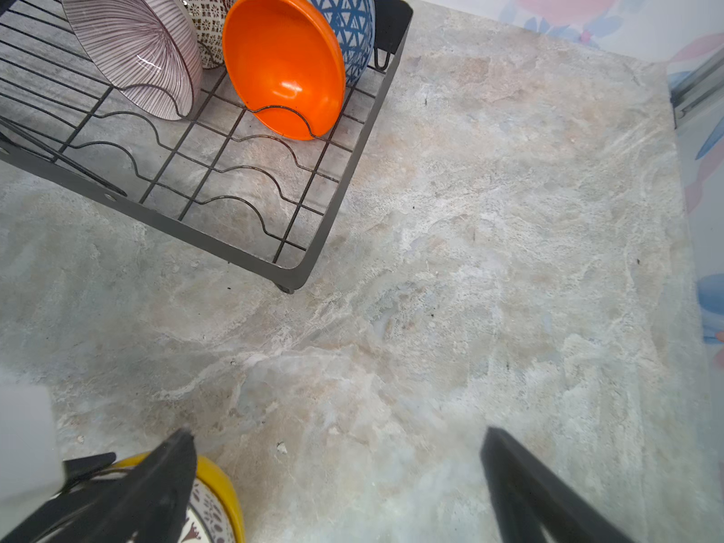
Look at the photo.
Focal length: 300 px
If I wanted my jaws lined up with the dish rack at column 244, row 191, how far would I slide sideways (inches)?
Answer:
left: 3.6 inches
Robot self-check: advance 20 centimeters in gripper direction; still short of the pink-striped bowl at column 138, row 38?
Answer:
yes
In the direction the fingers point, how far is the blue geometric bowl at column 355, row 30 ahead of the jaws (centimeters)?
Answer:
26.0 centimeters
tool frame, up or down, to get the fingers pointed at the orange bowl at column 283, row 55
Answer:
up
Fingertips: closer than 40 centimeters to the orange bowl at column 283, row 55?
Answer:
yes
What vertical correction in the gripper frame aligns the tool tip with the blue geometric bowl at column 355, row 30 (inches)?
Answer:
up: 5.7 inches
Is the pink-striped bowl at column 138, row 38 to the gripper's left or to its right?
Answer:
left
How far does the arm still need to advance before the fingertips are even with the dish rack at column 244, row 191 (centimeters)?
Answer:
23.9 centimeters
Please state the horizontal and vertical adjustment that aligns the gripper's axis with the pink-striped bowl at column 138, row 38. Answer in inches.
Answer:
left: 7.4 inches, up: 5.7 inches
